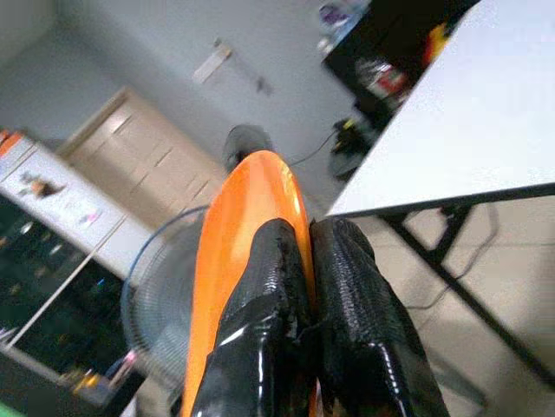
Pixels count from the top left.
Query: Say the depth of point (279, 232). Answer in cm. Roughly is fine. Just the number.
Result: 8
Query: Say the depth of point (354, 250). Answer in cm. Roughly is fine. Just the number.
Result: 8
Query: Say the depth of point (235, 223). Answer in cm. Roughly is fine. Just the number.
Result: 20
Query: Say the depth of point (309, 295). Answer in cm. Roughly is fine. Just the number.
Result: 7
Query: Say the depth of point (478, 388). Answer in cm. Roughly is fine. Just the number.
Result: 90
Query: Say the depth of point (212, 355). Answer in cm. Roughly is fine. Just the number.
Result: 6
